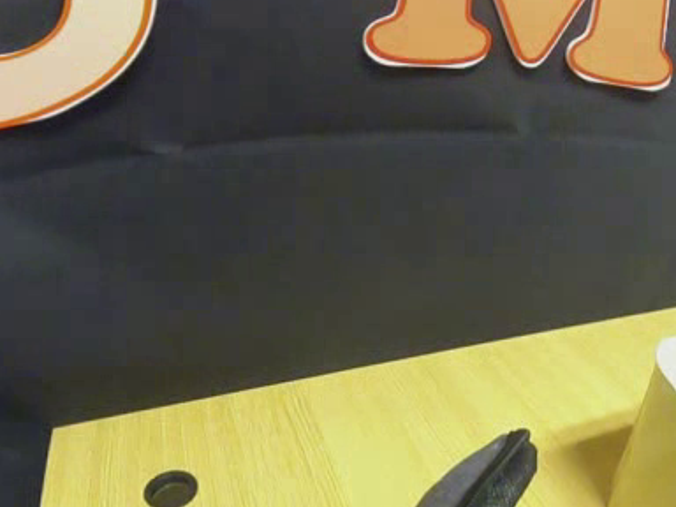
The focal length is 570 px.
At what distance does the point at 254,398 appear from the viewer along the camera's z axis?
2.116ft

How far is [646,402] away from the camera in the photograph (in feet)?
1.371

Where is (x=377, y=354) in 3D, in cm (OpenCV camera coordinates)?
(4.9, 14.2, 68.6)

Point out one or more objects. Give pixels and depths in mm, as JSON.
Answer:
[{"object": "table", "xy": [293, 451], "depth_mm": 557}]

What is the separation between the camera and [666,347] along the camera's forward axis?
40.3 cm

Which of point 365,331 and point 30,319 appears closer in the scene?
point 30,319

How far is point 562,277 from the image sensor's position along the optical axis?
71.0 cm

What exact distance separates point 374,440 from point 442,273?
233mm

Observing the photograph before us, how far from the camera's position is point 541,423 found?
22.78 inches

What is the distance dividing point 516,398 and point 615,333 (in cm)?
24.5

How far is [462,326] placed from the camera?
70.2cm

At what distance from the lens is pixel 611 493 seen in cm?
45.8

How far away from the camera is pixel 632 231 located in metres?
0.704

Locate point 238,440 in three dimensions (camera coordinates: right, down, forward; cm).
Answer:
(-11.2, 22.8, 57.6)

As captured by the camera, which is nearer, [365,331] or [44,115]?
[44,115]

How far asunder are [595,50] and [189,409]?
2.176 feet

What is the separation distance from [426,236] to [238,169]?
224 mm

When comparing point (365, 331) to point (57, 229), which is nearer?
point (57, 229)
